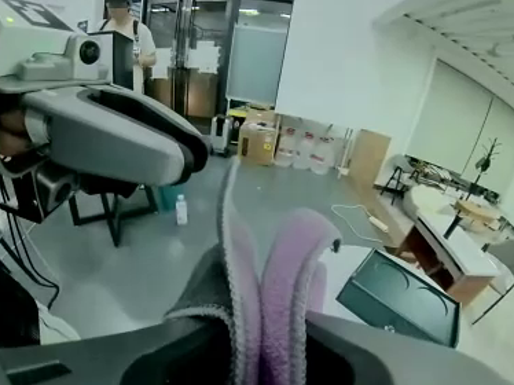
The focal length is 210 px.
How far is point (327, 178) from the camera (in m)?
2.879
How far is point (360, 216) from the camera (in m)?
2.072
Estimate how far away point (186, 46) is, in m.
2.900
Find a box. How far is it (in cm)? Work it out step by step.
Location: (254, 138)
Edge pixels: (240, 141), (274, 146)
Size in the image = sqrt((274 - 240)**2 + (146 - 141)**2) = 34 px
True size ~ 45.9 cm
Depth = focal length * true size / size in the image = 210 * 45.9 / 34 = 283.5 cm
